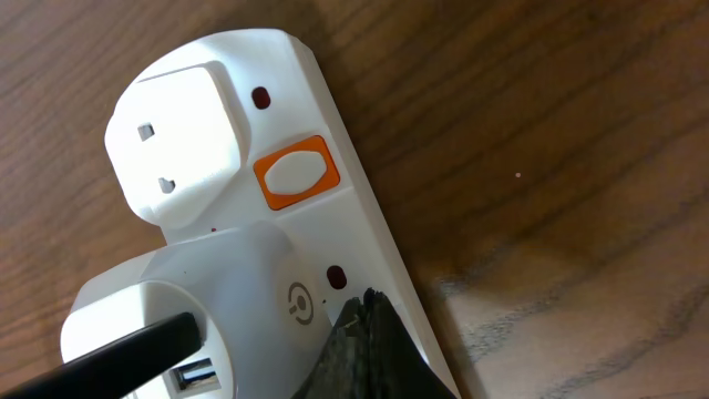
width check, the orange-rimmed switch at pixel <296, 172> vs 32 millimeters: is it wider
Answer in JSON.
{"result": false}

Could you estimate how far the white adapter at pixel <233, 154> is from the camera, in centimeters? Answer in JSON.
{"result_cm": 10.1}

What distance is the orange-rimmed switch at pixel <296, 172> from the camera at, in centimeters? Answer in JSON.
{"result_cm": 10.2}

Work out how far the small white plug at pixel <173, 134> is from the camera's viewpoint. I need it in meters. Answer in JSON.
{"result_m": 0.107}

